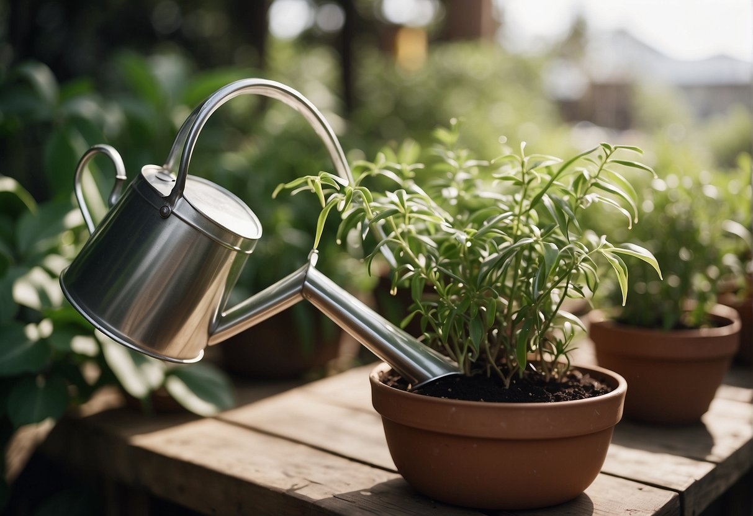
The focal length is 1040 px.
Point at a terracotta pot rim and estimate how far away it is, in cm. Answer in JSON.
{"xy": [511, 410], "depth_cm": 86.8}
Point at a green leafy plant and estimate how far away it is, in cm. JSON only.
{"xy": [490, 244], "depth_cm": 94.1}
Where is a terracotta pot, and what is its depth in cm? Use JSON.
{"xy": [498, 445], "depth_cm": 88.0}
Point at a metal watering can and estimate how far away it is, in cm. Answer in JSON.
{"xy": [205, 257], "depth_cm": 87.0}
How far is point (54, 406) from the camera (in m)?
1.162
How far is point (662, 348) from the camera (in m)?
1.124
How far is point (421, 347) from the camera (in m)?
0.948
